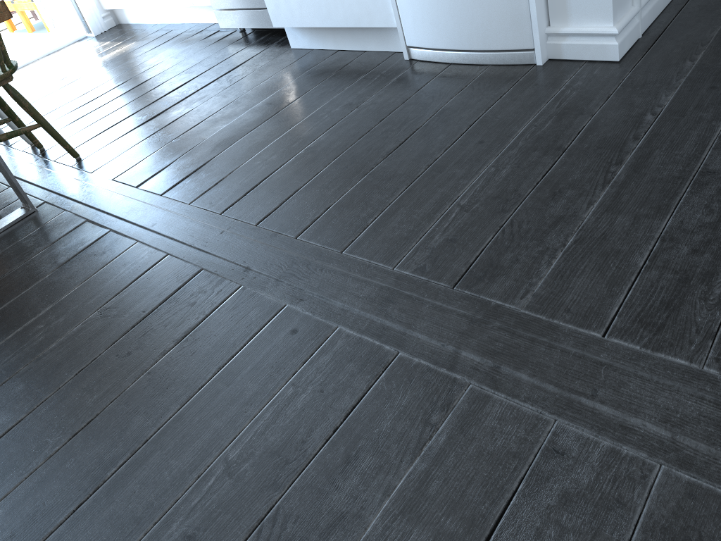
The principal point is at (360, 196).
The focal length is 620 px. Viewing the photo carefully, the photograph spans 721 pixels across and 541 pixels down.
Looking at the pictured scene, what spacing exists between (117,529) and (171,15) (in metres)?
3.81

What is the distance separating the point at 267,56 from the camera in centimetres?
319

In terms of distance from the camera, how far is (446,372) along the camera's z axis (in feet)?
3.98

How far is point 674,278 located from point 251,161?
1.43m

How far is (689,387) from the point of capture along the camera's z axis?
3.46 feet

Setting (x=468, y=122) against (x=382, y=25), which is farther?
(x=382, y=25)

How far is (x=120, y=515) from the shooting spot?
3.74 feet

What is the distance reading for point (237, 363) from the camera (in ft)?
4.56

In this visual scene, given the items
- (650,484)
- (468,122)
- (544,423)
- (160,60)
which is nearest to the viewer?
(650,484)

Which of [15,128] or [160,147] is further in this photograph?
[15,128]

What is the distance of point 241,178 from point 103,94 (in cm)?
168

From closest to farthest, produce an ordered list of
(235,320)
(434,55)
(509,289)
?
(509,289), (235,320), (434,55)

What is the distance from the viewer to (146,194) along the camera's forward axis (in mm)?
2218

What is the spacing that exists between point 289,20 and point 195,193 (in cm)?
120

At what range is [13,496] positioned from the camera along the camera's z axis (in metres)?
1.24

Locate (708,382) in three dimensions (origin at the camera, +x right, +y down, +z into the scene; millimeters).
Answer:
(590, 316, 1051)

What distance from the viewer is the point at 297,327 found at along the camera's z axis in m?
1.44

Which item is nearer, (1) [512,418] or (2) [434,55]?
(1) [512,418]

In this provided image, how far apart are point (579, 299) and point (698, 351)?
0.79ft

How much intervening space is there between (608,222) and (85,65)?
11.8 feet

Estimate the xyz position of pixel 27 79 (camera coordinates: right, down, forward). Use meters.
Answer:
(-2.22, -0.78, 4.13)

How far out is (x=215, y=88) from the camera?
2986 millimetres

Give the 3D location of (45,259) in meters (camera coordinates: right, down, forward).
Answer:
(-1.03, 0.21, 2.02)
